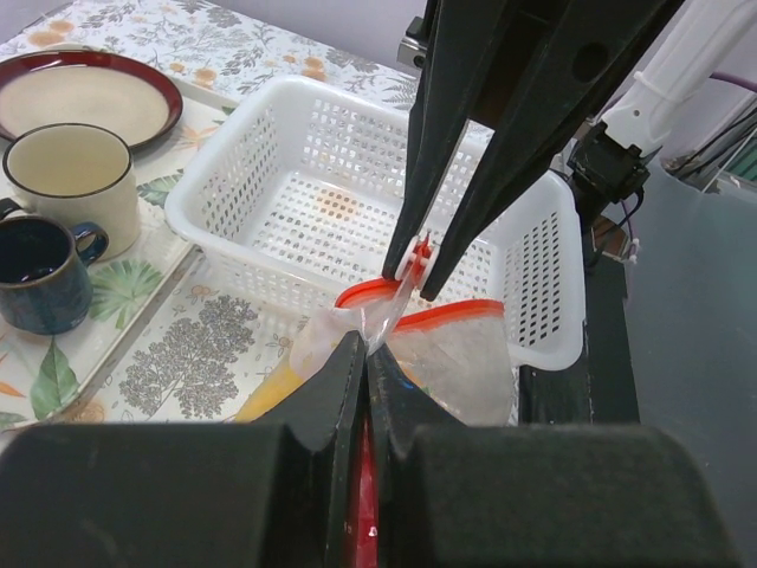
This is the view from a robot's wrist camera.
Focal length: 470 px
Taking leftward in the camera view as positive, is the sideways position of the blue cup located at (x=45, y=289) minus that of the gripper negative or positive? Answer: positive
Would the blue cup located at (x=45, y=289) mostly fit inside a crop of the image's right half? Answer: no
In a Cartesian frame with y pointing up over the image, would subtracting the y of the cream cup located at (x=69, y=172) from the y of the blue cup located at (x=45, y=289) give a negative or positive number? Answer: negative
